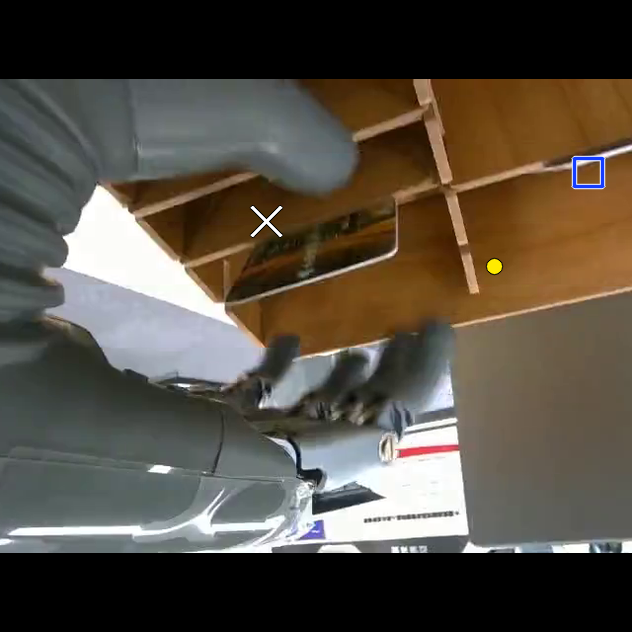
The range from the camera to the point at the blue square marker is 6.5 in.
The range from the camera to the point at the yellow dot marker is 6.8 in.
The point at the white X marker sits 6.2 in from the camera.
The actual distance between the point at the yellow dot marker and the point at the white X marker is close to 3.7 in.
